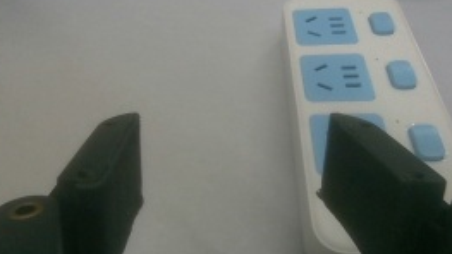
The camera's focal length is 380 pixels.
To be in the horizontal centre of the wrist-camera image, the top switch at pixel [378, 19] would need to be nudged to the left.
For it to be horizontally centred in the picture, the small blue switch at pixel [425, 136] would have to travel to the left.
the on-screen vertical direction for getting the small blue switch at pixel [425, 136] to the top switch at pixel [378, 19] is up
